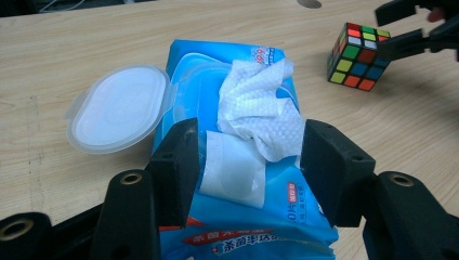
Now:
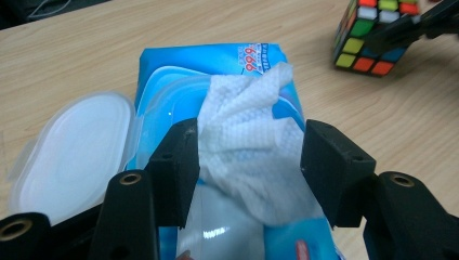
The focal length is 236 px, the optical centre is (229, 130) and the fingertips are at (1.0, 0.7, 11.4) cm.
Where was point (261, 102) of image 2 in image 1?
[269, 84]
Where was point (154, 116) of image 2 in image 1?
[185, 85]
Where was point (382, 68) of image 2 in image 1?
[366, 85]
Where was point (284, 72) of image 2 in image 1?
[287, 66]
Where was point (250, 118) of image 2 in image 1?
[258, 96]
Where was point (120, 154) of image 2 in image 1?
[158, 108]
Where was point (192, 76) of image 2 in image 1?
[214, 62]
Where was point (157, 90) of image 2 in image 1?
[187, 68]
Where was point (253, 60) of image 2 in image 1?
[262, 58]
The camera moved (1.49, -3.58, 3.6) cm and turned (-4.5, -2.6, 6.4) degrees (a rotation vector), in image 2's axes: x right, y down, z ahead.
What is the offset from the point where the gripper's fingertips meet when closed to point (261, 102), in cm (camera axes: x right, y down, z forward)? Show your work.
In image 1: (269, 84)
Lens distortion: small
Corrected for the turn = (269, 84) rotated by (4.5, 2.6, -6.4) degrees = (274, 59)
Disparity in y = 59 − 102 = -43 px
Pixels from centre = 59 − 130 = -71 px
Depth = (focal length × move down − pixels from centre × move ahead) ÷ disparity = (236 × (-3.58) − (-71) × 3.6) ÷ (-43) = (-844.88 − (-255.6)) ÷ (-43) = -589.28 ÷ (-43) = 13.7 cm
Right of the camera = (x − centre x) × depth ÷ focal length = (261 − 229) × 13.7 ÷ 236 = 1.9 cm
Down from the camera = (y − centre y) × depth ÷ focal length = (102 − 130) × 13.7 ÷ 236 = -1.6 cm
From the fingertips = (right, down, depth) − fingertips = (1.9, -1.6, 13.7) − (1.0, 0.7, 11.4) = (0.9, -2.3, 2.3) cm
Between the fingers? no
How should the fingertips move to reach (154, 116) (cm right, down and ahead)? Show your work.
In image 1: (185, 85)
Lens distortion: small
Corrected for the turn = (185, 85) rotated by (4.5, 2.6, -6.4) degrees = (190, 71)
Disparity in y = 71 − 116 = -45 px
Pixels from centre = 71 − 130 = -59 px
Depth = (focal length × move down − pixels from centre × move ahead) ÷ disparity = (236 × (-3.58) − (-59) × 3.6) ÷ (-45) = (-844.88 − (-212.4)) ÷ (-45) = -632.48 ÷ (-45) = 14.1 cm
Right of the camera = (x − centre x) × depth ÷ focal length = (154 − 229) × 14.1 ÷ 236 = -4.5 cm
Down from the camera = (y − centre y) × depth ÷ focal length = (116 − 130) × 14.1 ÷ 236 = -0.8 cm
From the fingertips = (right, down, depth) − fingertips = (-4.5, -0.8, 14.1) − (1.0, 0.7, 11.4) = (-5.5, -1.5, 2.7) cm
Between the fingers? no
